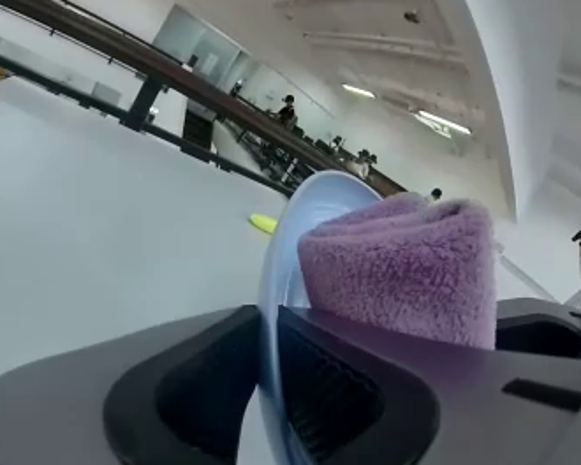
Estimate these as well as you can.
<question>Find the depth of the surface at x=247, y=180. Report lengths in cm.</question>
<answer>100.7 centimeters</answer>
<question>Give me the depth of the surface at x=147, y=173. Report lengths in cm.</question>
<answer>54.6 centimeters</answer>
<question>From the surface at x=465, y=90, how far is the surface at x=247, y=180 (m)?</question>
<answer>5.102 meters</answer>
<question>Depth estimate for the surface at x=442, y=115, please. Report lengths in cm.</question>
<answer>480.9 centimeters</answer>
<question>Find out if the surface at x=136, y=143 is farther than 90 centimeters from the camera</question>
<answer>no</answer>
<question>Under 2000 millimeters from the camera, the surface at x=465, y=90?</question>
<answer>no</answer>
